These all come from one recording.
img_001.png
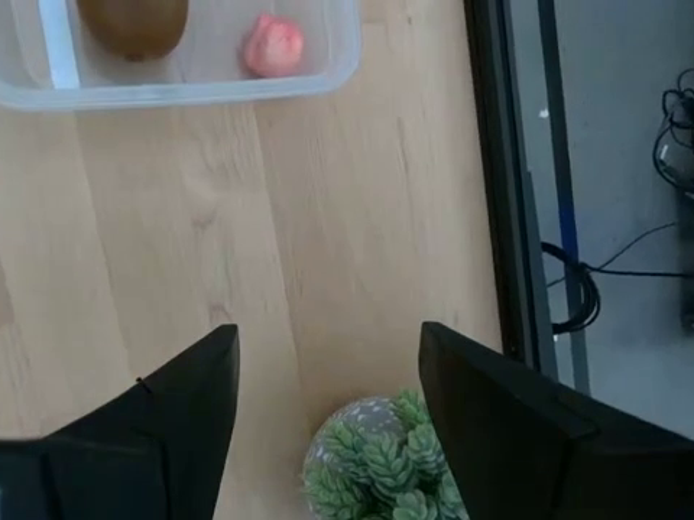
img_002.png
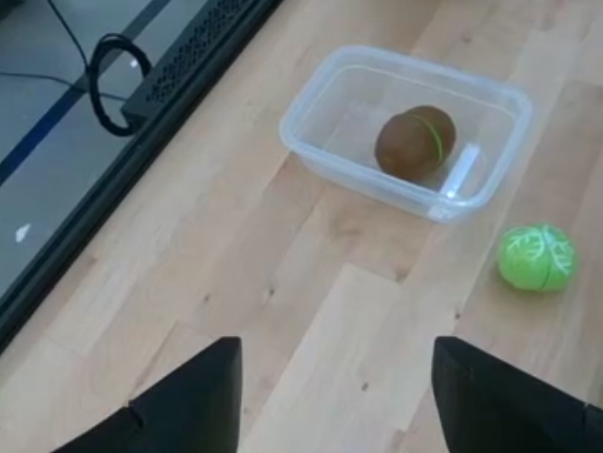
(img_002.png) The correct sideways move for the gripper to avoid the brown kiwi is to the left.
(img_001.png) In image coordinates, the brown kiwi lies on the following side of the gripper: left.
